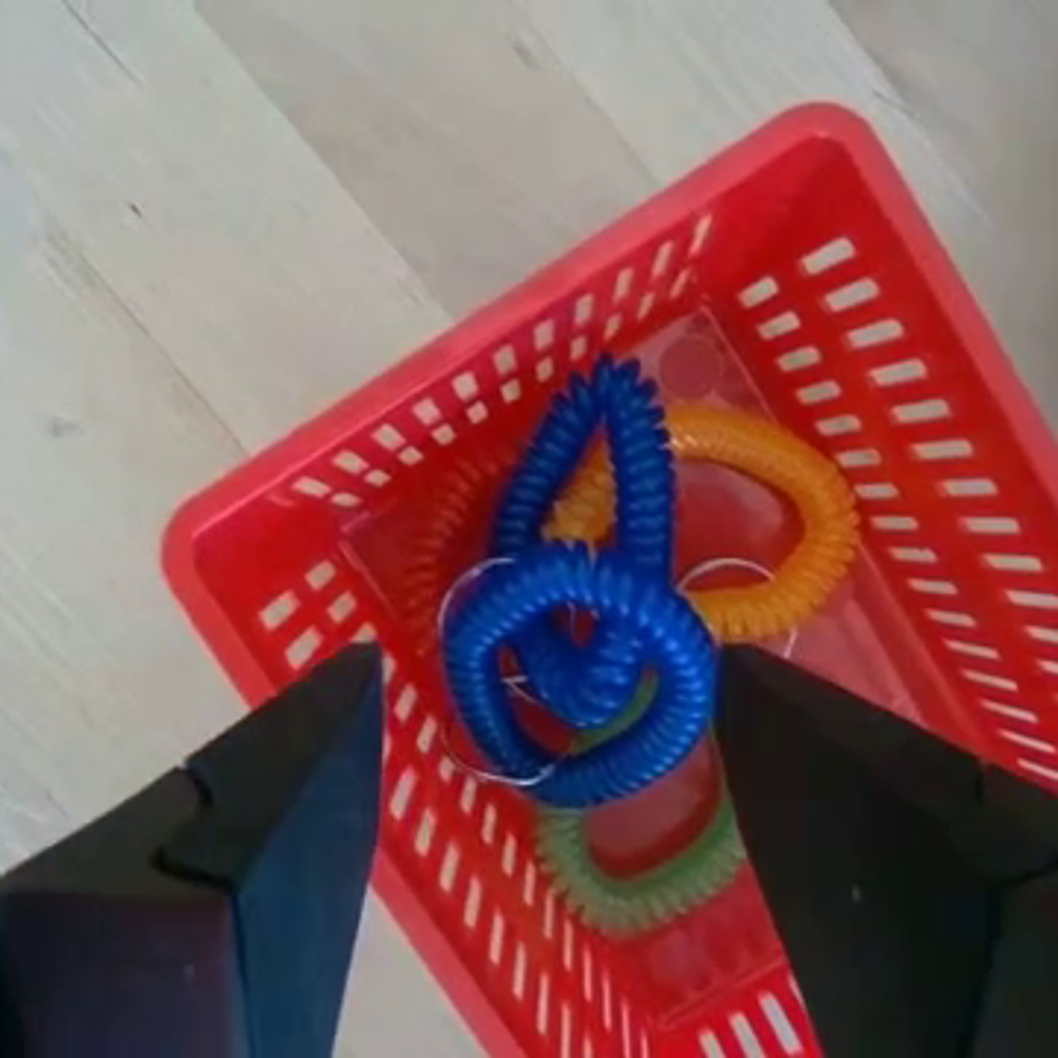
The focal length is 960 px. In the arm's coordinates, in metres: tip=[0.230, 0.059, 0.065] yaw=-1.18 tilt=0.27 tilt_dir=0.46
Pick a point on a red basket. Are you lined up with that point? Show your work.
Red basket: at (947, 442)
Going straight down, the gripper lands at: (543, 618)
Gap right in the picture ≈ 0.062 m
Gap up in the picture ≈ 0.029 m
Picture right, in the arm's axes = (cos(yaw), sin(yaw)) = (cos(-1.18), sin(-1.18)) = (0.381, -0.925)
Picture up, in the arm's axes = (-sin(yaw), cos(yaw)) = (0.925, 0.381)
Move = gap right × picture right + gap up × picture up = 0.062 × (0.381, -0.925) + 0.029 × (0.925, 0.381) = (0.050, -0.046) m
Target = tip + move = (0.230, 0.059) + (0.050, -0.046) = (0.280, 0.013) m
Distance to move = √(0.050² + (-0.046)²) = 0.068 m
Lined up (within 0.02 m)? 0.068 ≥ 0.02, so no
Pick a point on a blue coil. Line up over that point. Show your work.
Blue coil: at (583, 636)
Going straight down, the gripper lands at: (543, 618)
Gap right in the picture ≈ 0.008 m
Gap up in the picture ≈ -0.004 m
Picture right, in the arm's axes = (cos(yaw), sin(yaw)) = (cos(-1.18), sin(-1.18)) = (0.381, -0.925)
Picture up, in the arm's axes = (-sin(yaw), cos(yaw)) = (0.925, 0.381)
Move = gap right × picture right + gap up × picture up = 0.008 × (0.381, -0.925) + (-0.004) × (0.925, 0.381) = (-0.001, -0.009) m
Target = tip + move = (0.230, 0.059) + (-0.001, -0.009) = (0.229, 0.050) m
Distance to move = √((-0.001)² + (-0.009)²) = 0.009 m
Lined up already (within 0.02 m)? 0.009 < 0.02, so yes
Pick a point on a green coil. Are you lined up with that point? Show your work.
Green coil: at (639, 853)
Going straight down, the gripper lands at: (543, 618)
Gap right in the picture ≈ 0.022 m
Gap up in the picture ≈ -0.052 m
Picture right, in the arm's axes = (cos(yaw), sin(yaw)) = (cos(-1.18), sin(-1.18)) = (0.381, -0.925)
Picture up, in the arm's axes = (-sin(yaw), cos(yaw)) = (0.925, 0.381)
Move = gap right × picture right + gap up × picture up = 0.022 × (0.381, -0.925) + (-0.052) × (0.925, 0.381) = (-0.040, -0.040) m
Target = tip + move = (0.230, 0.059) + (-0.040, -0.040) = (0.190, 0.019) m
Distance to move = √((-0.040)² + (-0.040)²) = 0.057 m
Lined up (within 0.02 m)? 0.057 ≥ 0.02, so no
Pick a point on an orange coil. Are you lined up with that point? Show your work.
Orange coil: at (786, 530)
Going straight down, the gripper lands at: (543, 618)
Gap right in the picture ≈ 0.049 m
Gap up in the picture ≈ 0.011 m
Picture right, in the arm's axes = (cos(yaw), sin(yaw)) = (cos(-1.18), sin(-1.18)) = (0.381, -0.925)
Picture up, in the arm's axes = (-sin(yaw), cos(yaw)) = (0.925, 0.381)
Move = gap right × picture right + gap up × picture up = 0.049 × (0.381, -0.925) + 0.011 × (0.925, 0.381) = (0.029, -0.041) m
Target = tip + move = (0.230, 0.059) + (0.029, -0.041) = (0.259, 0.018) m
Distance to move = √(0.029² + (-0.041)²) = 0.050 m
Lined up (within 0.02 m)? 0.050 ≥ 0.02, so no
